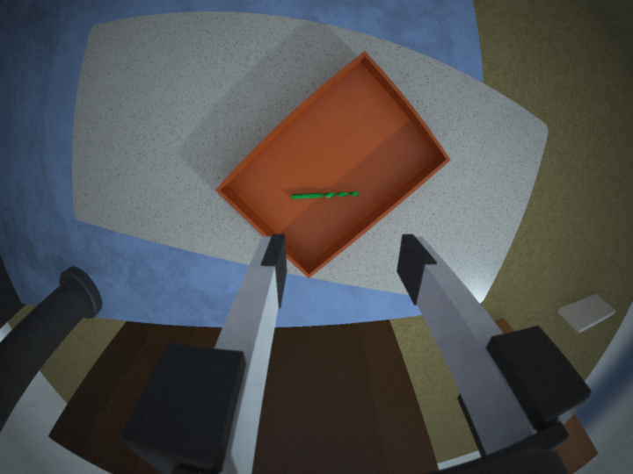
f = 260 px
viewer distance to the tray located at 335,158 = 24.2 cm
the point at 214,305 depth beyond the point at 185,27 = 12.4 cm
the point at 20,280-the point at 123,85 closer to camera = The point at 123,85
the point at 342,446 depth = 40.9 cm
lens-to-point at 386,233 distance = 27.6 cm
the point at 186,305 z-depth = 31.1 cm
